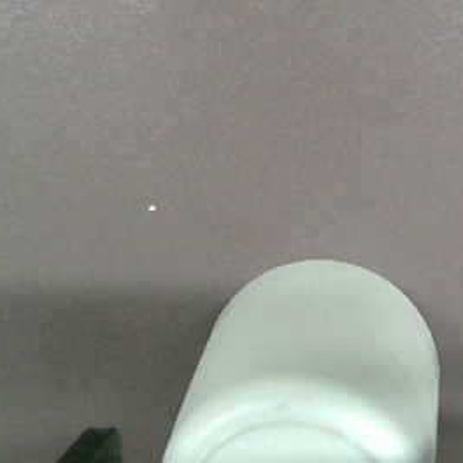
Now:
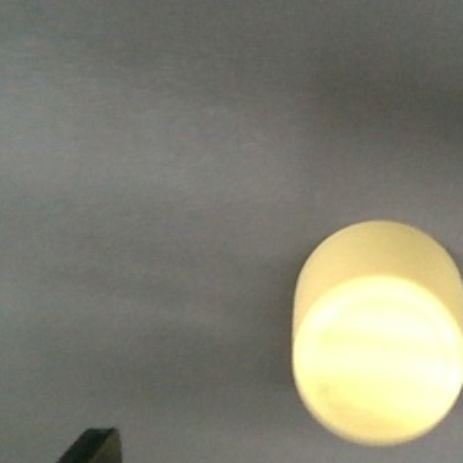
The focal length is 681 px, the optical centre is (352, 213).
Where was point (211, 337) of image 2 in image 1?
out of view
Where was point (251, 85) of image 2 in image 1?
out of view
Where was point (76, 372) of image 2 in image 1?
out of view
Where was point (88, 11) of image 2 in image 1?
out of view
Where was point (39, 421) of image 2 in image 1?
out of view
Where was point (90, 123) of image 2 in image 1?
out of view
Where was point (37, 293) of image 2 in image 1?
out of view
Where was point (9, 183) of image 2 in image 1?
out of view
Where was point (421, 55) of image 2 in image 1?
out of view
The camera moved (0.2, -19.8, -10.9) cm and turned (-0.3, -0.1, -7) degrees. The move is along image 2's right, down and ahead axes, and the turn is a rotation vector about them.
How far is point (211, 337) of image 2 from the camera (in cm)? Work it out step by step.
In image 1: out of view, so can't triangulate
Estimated depth: about 31.1 cm
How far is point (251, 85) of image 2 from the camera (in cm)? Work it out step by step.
In image 1: out of view, so can't triangulate
Estimated depth: about 30.1 cm
